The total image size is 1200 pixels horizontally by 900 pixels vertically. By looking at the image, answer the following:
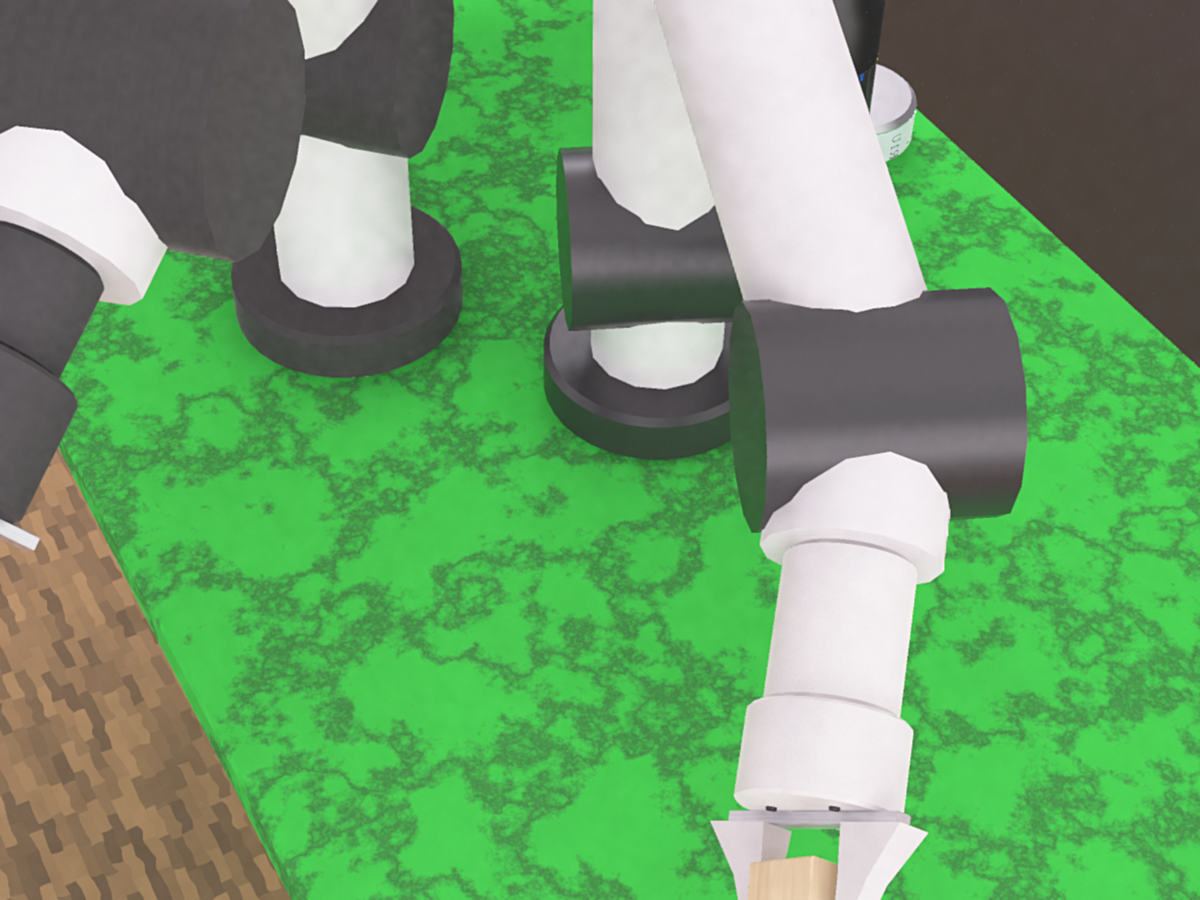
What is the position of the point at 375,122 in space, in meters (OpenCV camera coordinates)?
(-0.123, -0.180, 1.114)

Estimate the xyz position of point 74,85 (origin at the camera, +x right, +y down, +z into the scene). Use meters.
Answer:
(-0.199, -0.138, 0.768)

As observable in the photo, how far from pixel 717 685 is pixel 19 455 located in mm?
447

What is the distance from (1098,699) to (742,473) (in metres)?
0.28

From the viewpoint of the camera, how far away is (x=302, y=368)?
1.24 metres

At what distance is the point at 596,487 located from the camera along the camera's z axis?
1187 millimetres

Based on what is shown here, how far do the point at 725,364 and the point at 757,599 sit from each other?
157 mm

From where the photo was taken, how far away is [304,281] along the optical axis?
1234 millimetres

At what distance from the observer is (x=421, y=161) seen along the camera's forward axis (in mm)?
1398

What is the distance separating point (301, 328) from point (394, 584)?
187 mm

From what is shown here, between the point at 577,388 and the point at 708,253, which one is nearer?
the point at 708,253

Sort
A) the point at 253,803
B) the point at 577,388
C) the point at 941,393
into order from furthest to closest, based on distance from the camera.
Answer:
1. the point at 577,388
2. the point at 253,803
3. the point at 941,393

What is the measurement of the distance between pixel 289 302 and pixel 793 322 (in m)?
0.46

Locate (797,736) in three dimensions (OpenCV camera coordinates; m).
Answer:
(0.080, 0.117, 0.827)

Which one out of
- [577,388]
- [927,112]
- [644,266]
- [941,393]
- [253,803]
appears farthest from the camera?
[927,112]

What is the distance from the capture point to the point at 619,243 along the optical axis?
3.643 feet

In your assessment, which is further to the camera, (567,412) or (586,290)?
(567,412)

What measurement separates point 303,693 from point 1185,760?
464 mm

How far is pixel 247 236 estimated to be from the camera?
0.82 m

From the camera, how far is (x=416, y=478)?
118.9cm

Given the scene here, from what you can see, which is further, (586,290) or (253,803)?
(586,290)

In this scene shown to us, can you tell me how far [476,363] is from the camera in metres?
1.26

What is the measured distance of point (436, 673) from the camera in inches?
42.90
